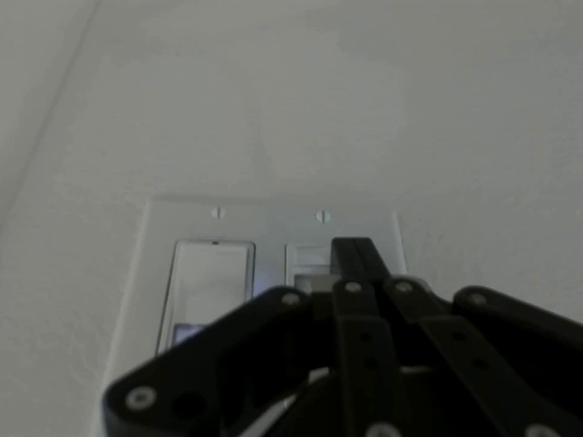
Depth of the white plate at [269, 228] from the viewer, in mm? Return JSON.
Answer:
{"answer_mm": 193}
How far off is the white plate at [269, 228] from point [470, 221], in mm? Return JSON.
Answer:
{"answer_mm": 94}
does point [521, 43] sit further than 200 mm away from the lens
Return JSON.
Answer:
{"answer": true}
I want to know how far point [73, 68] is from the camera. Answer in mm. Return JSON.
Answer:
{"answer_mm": 252}
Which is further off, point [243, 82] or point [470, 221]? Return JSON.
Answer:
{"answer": "point [243, 82]"}
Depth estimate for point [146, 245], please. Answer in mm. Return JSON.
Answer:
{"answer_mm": 184}
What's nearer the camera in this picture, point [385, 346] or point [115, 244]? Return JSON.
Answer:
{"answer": "point [385, 346]"}
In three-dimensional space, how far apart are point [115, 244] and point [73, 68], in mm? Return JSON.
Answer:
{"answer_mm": 128}
